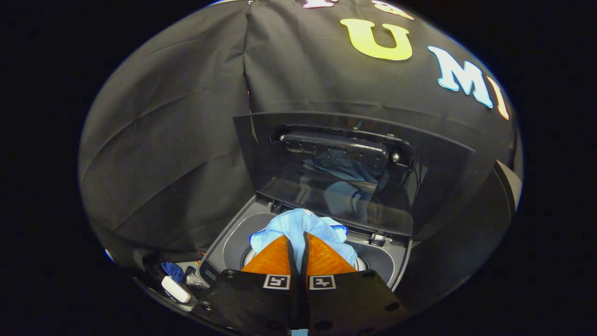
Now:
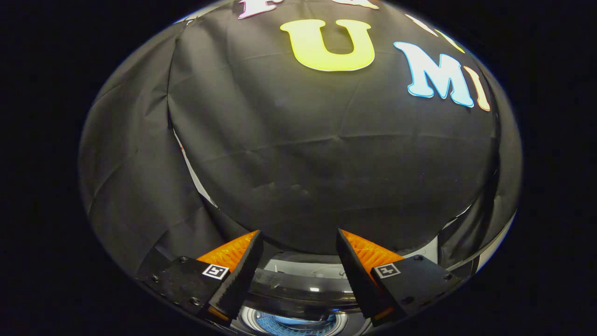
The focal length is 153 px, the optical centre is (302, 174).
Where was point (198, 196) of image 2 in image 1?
[250, 135]
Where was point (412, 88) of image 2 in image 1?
[441, 81]
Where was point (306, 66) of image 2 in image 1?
[360, 52]
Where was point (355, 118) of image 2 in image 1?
[395, 94]
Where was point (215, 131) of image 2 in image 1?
[282, 84]
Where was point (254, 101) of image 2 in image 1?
[319, 68]
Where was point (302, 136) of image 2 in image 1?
[352, 99]
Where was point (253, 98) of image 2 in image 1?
[319, 65]
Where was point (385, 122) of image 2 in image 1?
[418, 101]
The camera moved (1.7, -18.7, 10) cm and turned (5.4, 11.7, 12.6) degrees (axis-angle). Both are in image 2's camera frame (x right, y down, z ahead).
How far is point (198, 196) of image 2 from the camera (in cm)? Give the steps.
In image 1: (250, 135)
Lens distortion: too large to triangulate
Depth ≈ 54.4 cm
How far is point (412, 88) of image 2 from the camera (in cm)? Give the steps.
In image 1: (441, 81)
Lens distortion: too large to triangulate
Depth ≈ 35.6 cm
